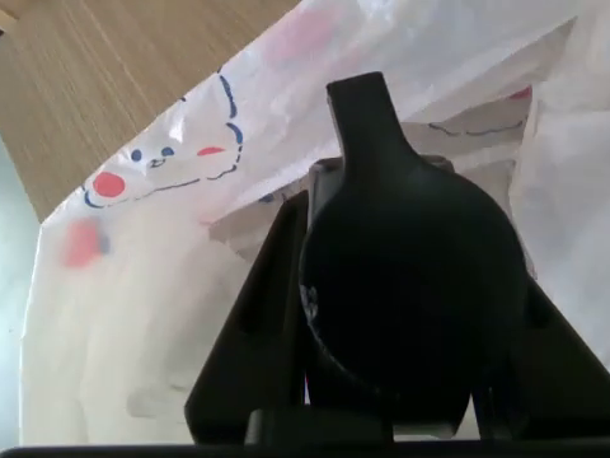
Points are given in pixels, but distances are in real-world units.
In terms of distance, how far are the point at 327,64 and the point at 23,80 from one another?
367mm

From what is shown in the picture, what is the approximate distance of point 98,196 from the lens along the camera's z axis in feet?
0.587

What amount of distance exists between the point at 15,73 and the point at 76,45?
0.229 feet

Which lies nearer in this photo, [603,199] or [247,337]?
[247,337]

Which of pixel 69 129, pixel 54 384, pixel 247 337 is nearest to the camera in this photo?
pixel 247 337

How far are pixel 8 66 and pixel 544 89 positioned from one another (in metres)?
0.453

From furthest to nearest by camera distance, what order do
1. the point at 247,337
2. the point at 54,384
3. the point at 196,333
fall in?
the point at 196,333
the point at 54,384
the point at 247,337

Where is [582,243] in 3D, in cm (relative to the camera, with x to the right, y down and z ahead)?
(11.8, 0.6, 16.6)

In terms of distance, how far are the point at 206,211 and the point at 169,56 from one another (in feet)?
0.609

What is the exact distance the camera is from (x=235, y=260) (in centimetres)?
26.4

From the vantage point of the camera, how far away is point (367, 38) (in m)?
0.139

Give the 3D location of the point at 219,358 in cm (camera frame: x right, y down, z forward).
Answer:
(-1.6, 2.4, 7.8)

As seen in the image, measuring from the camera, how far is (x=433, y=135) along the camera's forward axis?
0.784 ft

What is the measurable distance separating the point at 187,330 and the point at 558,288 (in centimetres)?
20.4

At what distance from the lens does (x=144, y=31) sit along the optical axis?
35.3 cm

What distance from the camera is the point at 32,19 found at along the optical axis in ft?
1.349

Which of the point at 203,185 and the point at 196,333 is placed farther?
the point at 196,333

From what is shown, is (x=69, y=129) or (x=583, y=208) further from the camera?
(x=69, y=129)

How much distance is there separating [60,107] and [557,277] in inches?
15.41

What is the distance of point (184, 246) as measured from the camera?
0.237m

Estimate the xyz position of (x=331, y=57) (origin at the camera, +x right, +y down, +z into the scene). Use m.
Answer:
(0.009, -0.059, 0.142)

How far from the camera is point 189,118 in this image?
0.511 ft

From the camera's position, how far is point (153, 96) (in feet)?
1.087
